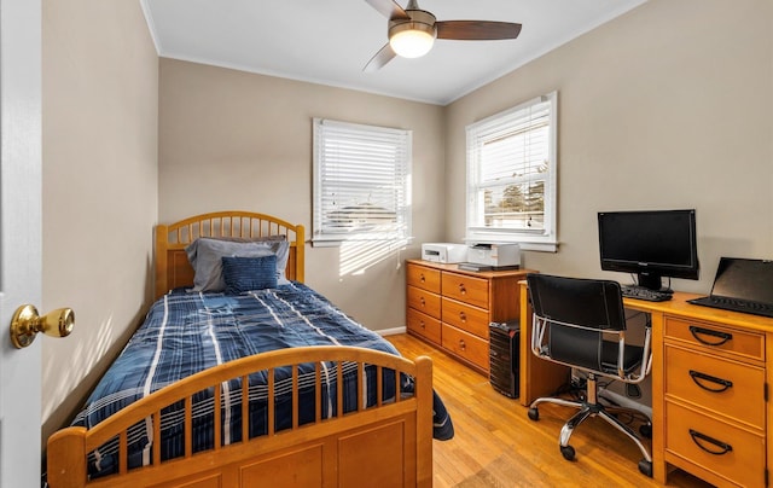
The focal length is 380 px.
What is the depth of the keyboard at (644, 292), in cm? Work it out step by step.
Opposite edges: (621, 289), (672, 297)
Physical span ≈ 26.5 cm
Apparent span = √((672 − 621)² + (297 − 289)²) = 52 px
Depth = focal length × physical span ÷ apparent span = 380 × 26.5 ÷ 52 = 193.7 cm
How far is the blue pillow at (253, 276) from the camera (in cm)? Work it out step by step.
Opposite edges: (221, 276), (278, 273)
Physical span ≈ 40.8 cm
Apparent span = √((278 − 221)² + (276 − 273)²) = 57 px
Depth = focal length × physical span ÷ apparent span = 380 × 40.8 ÷ 57 = 272.0 cm
